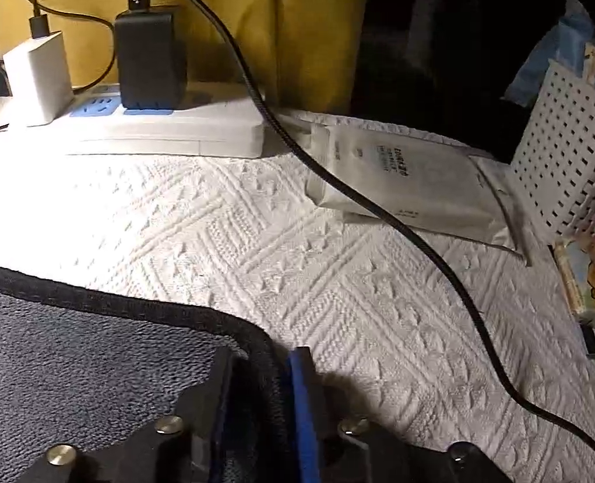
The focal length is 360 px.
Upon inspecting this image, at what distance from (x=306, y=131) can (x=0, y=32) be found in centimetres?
30.1

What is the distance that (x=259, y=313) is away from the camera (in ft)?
0.48

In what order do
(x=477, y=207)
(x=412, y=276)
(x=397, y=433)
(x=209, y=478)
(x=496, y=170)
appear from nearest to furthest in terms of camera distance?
(x=209, y=478)
(x=397, y=433)
(x=412, y=276)
(x=477, y=207)
(x=496, y=170)

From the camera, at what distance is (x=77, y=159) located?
0.20 meters

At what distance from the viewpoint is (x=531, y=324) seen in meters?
0.16

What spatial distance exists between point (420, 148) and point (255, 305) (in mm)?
160

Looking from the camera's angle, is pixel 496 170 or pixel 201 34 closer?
pixel 201 34

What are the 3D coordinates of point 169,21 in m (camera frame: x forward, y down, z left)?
(0.171, -0.129, 0.070)

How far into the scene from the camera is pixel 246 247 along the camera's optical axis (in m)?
0.17

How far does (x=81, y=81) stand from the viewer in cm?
24.8

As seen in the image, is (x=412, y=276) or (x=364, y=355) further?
(x=412, y=276)

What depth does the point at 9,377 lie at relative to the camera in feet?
0.31

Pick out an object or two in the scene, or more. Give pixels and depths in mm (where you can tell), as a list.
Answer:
- black cable (442, 267)
- white basket (587, 168)
- white packet (412, 185): 202 mm

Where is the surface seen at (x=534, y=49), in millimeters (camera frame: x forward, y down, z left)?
(211, -156, -194)

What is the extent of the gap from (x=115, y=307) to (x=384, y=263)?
0.13 m

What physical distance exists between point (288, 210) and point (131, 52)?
13.8 centimetres

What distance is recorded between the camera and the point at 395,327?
0.502ft

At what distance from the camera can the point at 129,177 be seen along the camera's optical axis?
0.643ft
